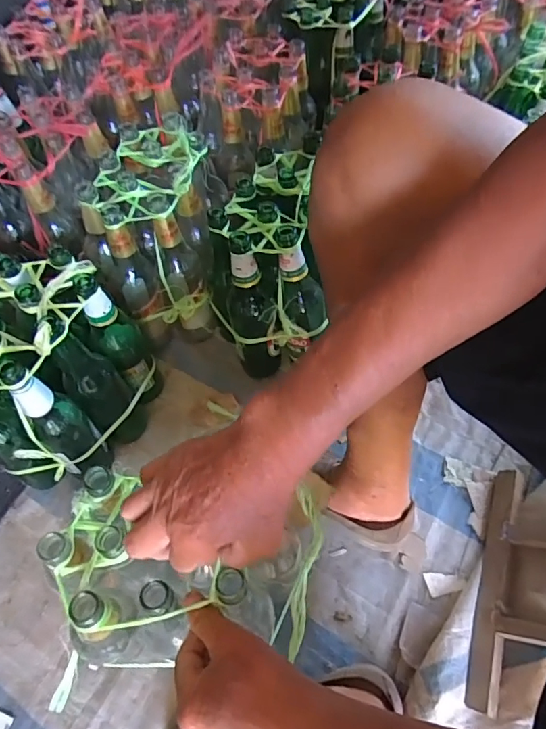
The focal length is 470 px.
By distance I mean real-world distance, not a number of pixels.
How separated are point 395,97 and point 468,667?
62.5 centimetres

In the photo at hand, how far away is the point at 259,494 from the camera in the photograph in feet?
1.03

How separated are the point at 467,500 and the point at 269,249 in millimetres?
460

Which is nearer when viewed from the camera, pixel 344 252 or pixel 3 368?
pixel 344 252

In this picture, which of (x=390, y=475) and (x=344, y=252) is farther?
(x=390, y=475)

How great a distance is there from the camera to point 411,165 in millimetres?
329

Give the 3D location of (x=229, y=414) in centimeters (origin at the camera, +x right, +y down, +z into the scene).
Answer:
(-7.0, 8.0, 74.5)

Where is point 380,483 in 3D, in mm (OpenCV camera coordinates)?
(131, 147, 571)

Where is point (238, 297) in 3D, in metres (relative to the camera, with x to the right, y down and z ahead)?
(-0.047, -0.092, 0.642)

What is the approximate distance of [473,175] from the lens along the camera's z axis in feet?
1.06

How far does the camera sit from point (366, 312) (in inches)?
11.54

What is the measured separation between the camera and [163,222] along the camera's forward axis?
0.66 metres

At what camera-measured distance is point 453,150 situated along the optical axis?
32.3 cm

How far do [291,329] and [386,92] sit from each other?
38.2 centimetres

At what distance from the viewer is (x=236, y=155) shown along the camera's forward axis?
826 mm

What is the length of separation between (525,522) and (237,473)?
51.3 centimetres

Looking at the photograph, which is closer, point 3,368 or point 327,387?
point 327,387

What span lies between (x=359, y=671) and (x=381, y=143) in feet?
1.84

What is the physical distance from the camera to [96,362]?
62.6cm

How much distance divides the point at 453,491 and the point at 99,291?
0.57m

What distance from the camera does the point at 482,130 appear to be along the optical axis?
329 millimetres

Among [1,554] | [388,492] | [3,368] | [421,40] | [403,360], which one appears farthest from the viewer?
[421,40]

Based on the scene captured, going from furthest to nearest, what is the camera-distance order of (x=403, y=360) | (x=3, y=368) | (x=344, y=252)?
(x=3, y=368)
(x=344, y=252)
(x=403, y=360)
